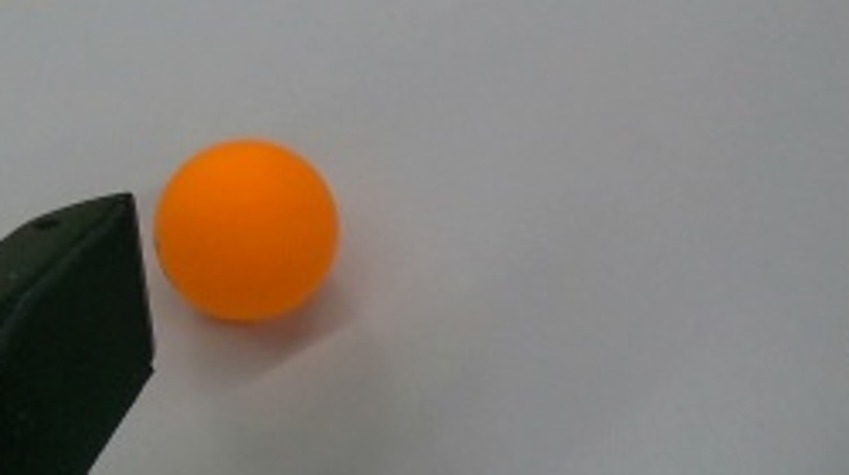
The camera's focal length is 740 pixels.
Prompt: What depth does the camera see the orange ball at (246, 218) at? Roughly is fine.
Response: The image puts the orange ball at (246, 218) at a depth of 6 inches.

Prompt: Does the orange ball at (246, 218) fit in 3 inches of space side to side? (yes/no)
Response: yes

